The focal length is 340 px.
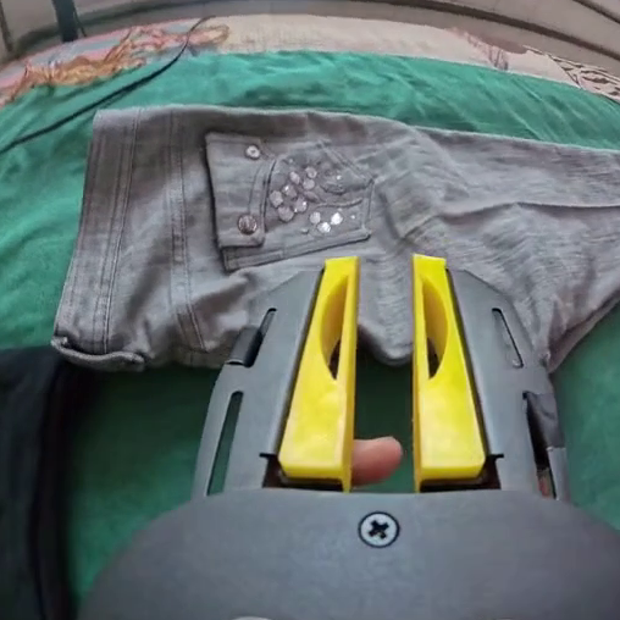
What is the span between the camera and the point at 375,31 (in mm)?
573

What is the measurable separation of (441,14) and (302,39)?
981 mm

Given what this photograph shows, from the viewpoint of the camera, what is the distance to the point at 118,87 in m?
0.41

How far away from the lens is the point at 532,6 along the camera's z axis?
3.015ft

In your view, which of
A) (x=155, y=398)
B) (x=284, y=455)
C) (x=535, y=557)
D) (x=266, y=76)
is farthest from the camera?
(x=266, y=76)

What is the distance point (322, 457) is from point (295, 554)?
0.074 ft

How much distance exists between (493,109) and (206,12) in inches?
41.51

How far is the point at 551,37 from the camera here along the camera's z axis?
106.9 centimetres

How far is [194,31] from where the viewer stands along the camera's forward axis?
0.51 meters

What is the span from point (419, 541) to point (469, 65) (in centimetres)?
74.1

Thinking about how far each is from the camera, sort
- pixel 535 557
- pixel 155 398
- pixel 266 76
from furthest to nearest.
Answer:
1. pixel 266 76
2. pixel 155 398
3. pixel 535 557

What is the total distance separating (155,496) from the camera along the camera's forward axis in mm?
237

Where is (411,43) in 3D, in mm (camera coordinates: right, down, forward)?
(189, -558, 559)

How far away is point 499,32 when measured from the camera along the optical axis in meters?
1.05

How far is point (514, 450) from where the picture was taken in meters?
0.06

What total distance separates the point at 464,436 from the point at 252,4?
4.484ft

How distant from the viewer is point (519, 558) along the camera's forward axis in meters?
0.04

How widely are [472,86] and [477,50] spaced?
0.861 feet

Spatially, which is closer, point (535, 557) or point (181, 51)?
point (535, 557)

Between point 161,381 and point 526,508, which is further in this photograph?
point 161,381

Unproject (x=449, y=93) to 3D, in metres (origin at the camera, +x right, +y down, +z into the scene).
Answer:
(0.214, -0.350, 0.451)

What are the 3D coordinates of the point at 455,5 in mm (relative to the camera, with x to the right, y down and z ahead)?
(527, -1230, 947)
